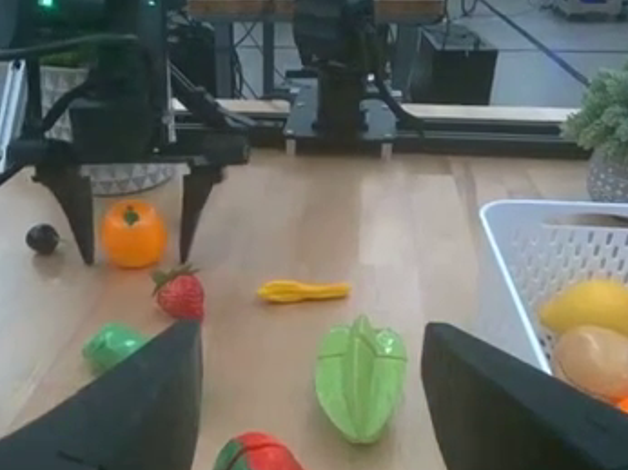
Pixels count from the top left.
Operator: To close up the packing gap between the gripper and the yellow lemon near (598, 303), which direction should the yellow lemon be pushed, as seen from the camera, left or right?
Robot: Left.
Operator: Measuring x from the photo's centre, increasing to the right, is the tiny dark fruit near (42, 238)'s horizontal error positive or negative?
Robot: Negative.
Operator: To bring the tiny dark fruit near (42, 238) to the middle of the view, should the image content be dragged left or right?
Robot: Right.
Operator: Of two statements, 'the yellow lemon is left of the centre' and 'the yellow lemon is right of the centre', which is false, the first or the second?
Robot: The first.
